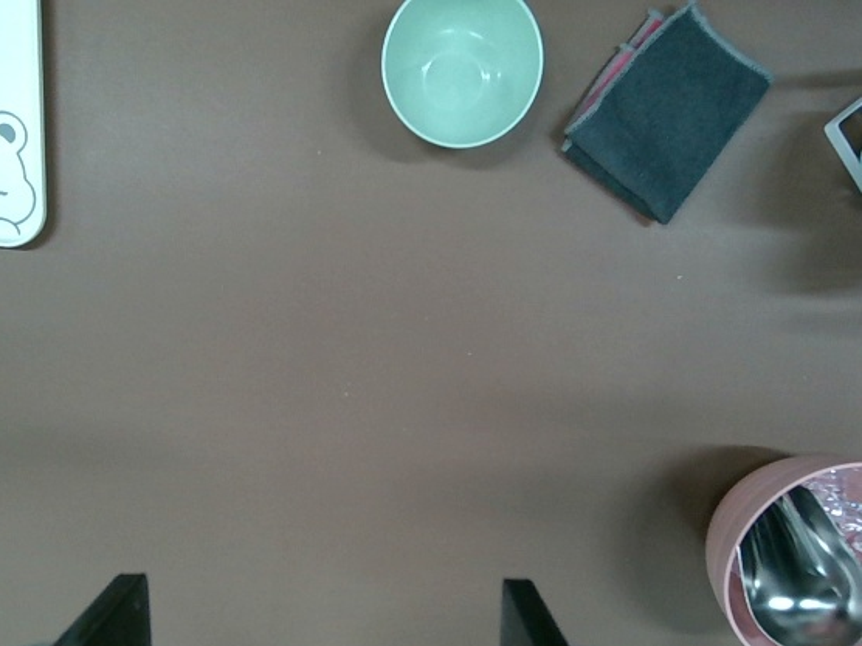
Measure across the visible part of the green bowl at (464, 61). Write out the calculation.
Actual size ≈ 12.0 cm
Edge pixels: (382, 74), (541, 74)
Size in pixels = 541 − 382 = 159 px
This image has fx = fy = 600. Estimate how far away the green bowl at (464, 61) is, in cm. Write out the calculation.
Depth = focal length × actual size ÷ size in pixels = 600 × 12.0 ÷ 159 = 45.3 cm
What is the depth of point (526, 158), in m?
0.507
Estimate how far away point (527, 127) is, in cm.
50.2
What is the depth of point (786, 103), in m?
0.496
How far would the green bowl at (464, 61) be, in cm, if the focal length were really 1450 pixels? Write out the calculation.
Depth = focal length × actual size ÷ size in pixels = 1450 × 12.0 ÷ 159 = 109.4 cm
